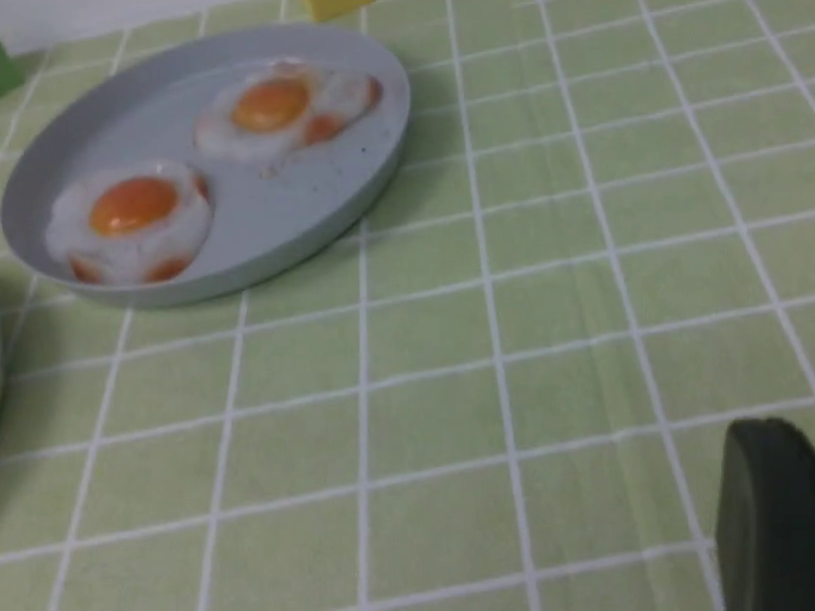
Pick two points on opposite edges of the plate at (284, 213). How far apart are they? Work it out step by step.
Physical span: about 18.5 cm
Edges: (19, 259), (406, 73)
Span in pixels = sqrt((406 - 19)^2 + (259 - 73)^2) = 429 px
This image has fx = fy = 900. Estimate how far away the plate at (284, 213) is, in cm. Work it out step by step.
Distance = focal length * physical span / span in pixels = 900 * 18.5 / 429 = 38.8 cm
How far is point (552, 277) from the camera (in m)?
0.334
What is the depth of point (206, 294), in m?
0.349
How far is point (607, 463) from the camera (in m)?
0.274
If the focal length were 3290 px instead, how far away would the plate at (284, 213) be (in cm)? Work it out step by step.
Distance = focal length * physical span / span in pixels = 3290 * 18.5 / 429 = 141.9 cm
